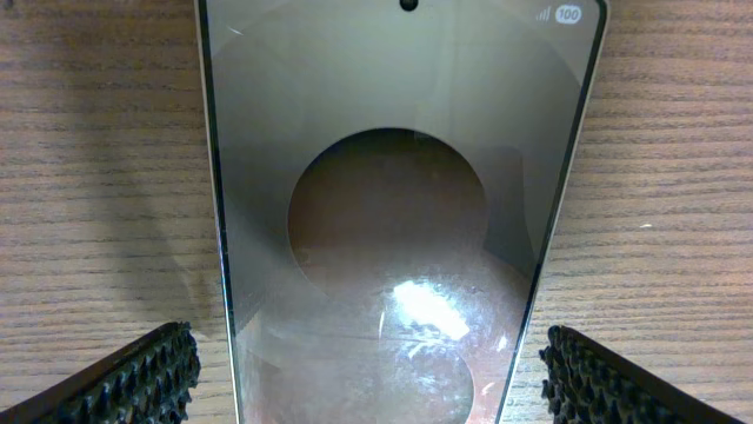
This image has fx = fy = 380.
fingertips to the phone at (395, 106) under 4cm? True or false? False
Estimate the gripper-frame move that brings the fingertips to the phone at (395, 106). Right 0.5cm; up 5.6cm; forward 1.6cm
